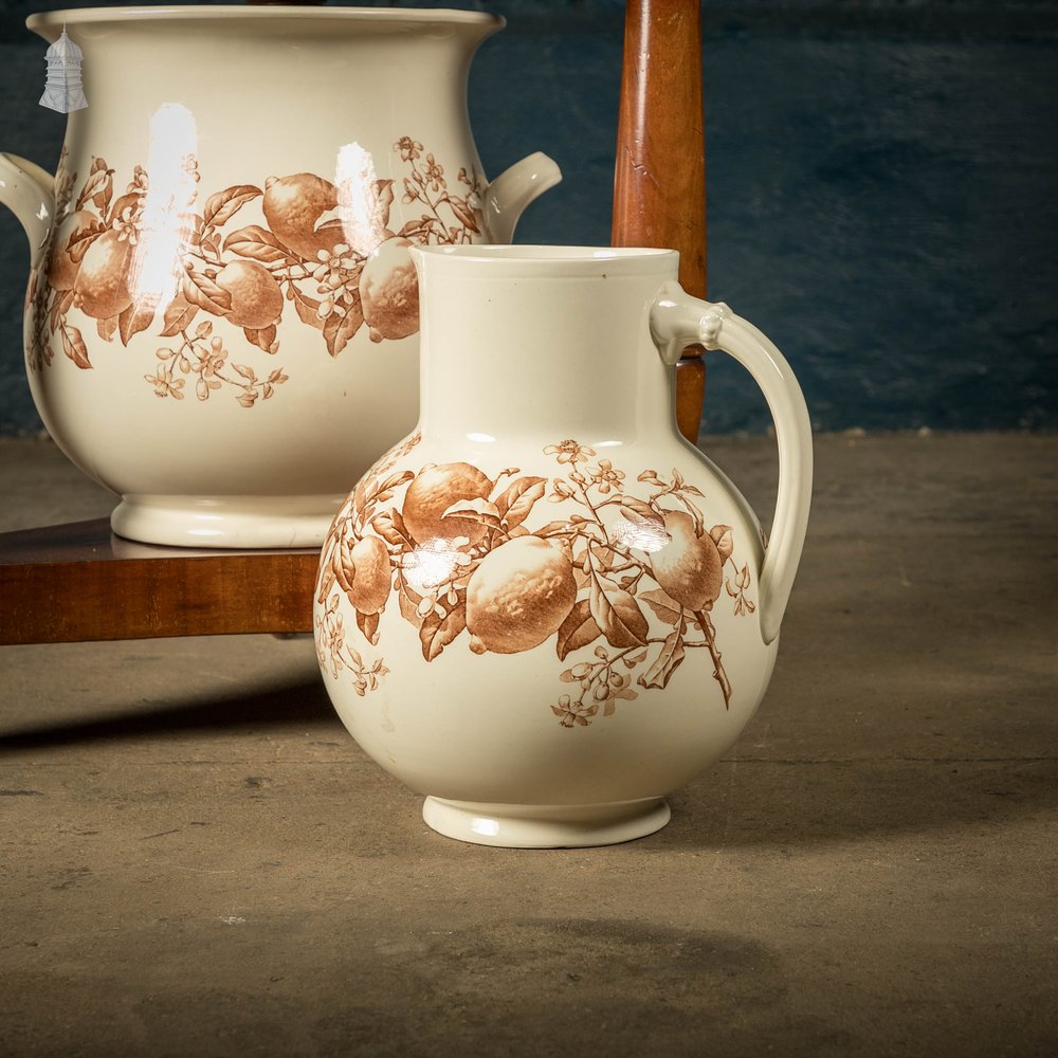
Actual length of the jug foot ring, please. about 0.12 m
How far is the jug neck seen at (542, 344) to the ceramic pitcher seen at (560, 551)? about 0.10 m
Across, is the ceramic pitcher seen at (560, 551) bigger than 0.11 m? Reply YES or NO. YES
